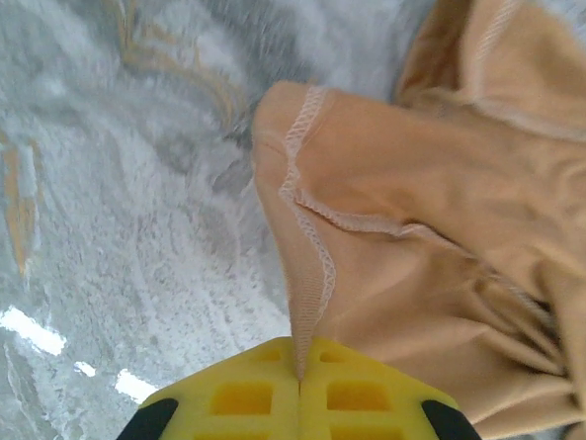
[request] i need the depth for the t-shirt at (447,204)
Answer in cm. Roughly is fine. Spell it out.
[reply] Fifteen centimetres.
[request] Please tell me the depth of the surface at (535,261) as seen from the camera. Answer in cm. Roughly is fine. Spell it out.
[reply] Seventeen centimetres.
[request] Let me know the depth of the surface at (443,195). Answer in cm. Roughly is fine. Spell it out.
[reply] Fifteen centimetres.
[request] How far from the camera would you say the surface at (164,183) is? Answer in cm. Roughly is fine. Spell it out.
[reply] Sixteen centimetres.
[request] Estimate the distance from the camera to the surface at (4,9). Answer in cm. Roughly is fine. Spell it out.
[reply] Fourteen centimetres.
